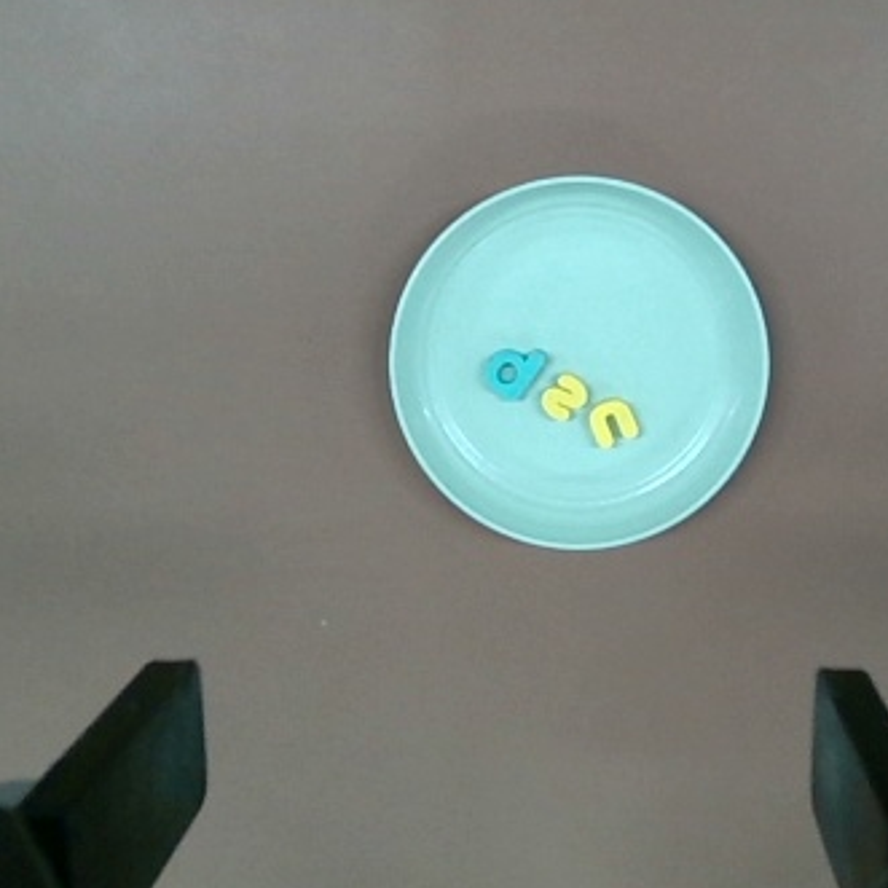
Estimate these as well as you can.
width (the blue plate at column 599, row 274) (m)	0.199
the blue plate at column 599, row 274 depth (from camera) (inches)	21.9
